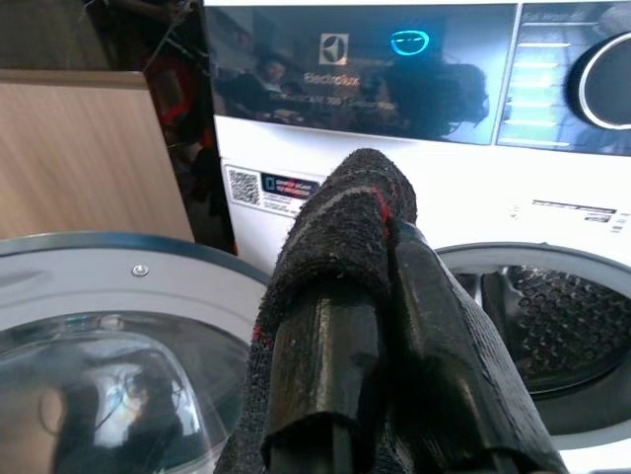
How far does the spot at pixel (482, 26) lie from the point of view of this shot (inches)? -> Roughly 9.8 in.
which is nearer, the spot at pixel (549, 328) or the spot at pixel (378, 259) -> The spot at pixel (378, 259).
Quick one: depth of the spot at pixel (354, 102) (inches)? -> Roughly 11.4 in.
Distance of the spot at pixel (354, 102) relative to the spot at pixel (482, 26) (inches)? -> Roughly 3.7 in.
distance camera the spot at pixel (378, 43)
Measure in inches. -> Roughly 10.6 in.
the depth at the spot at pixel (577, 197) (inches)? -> Roughly 11.4 in.
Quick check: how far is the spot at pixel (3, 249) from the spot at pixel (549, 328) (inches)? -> Roughly 23.4 in.
